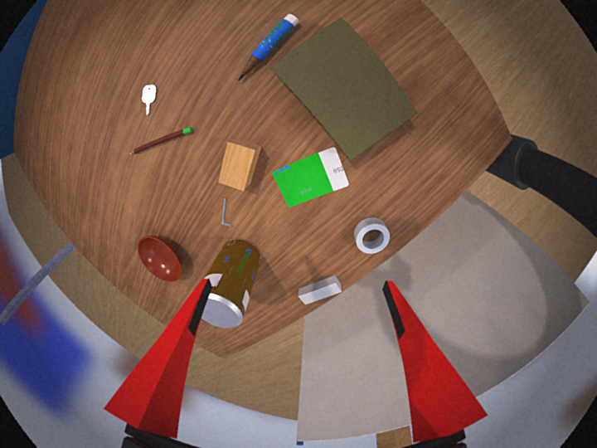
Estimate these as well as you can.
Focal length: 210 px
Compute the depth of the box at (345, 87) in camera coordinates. ~179 millimeters
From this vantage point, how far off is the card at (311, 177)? ~266 millimeters
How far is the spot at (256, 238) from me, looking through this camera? ~317 millimeters
